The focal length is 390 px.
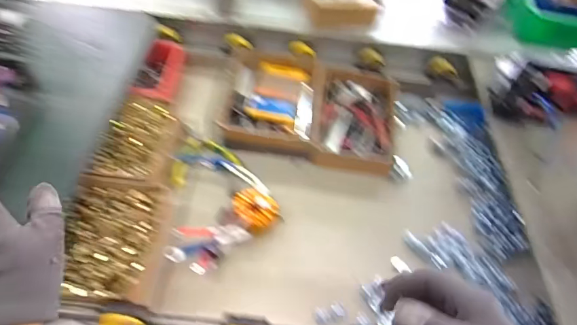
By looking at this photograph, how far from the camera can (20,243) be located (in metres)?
0.319

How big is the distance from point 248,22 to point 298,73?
0.496 feet

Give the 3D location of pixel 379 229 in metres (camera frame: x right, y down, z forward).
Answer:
(0.141, 0.103, 0.598)

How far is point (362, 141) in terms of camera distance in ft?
2.241

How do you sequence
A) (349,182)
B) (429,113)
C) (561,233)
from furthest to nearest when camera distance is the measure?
(429,113), (349,182), (561,233)

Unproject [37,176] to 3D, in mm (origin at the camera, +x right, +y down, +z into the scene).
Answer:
(-364, 20, 561)

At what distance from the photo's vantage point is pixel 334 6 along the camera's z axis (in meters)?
0.754

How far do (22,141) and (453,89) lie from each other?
28.76 inches

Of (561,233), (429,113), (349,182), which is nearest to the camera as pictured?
(561,233)

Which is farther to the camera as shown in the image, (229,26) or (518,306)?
(229,26)

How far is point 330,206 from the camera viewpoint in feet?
2.053

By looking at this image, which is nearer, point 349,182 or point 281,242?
point 281,242

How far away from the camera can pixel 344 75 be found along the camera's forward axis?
0.758 metres

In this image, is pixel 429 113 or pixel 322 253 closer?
pixel 322 253

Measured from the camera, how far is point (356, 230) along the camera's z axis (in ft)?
1.971

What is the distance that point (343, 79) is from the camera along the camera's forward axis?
75.8cm

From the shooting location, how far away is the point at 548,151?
0.583 meters

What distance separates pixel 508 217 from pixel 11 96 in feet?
2.481

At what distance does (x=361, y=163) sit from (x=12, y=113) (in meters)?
0.525

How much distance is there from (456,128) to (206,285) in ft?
1.708

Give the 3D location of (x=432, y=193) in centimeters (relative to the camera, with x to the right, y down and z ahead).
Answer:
(23.7, 5.1, 63.8)

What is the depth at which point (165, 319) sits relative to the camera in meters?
0.459

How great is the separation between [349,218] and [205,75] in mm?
381
